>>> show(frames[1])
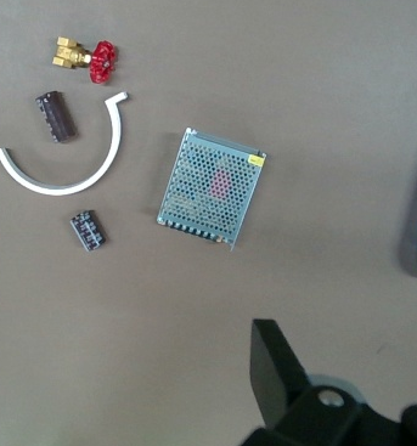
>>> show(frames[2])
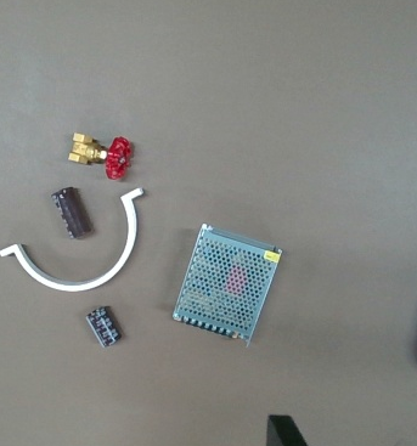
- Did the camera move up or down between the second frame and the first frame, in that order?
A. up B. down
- B
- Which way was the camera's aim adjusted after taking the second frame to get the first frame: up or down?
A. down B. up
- A
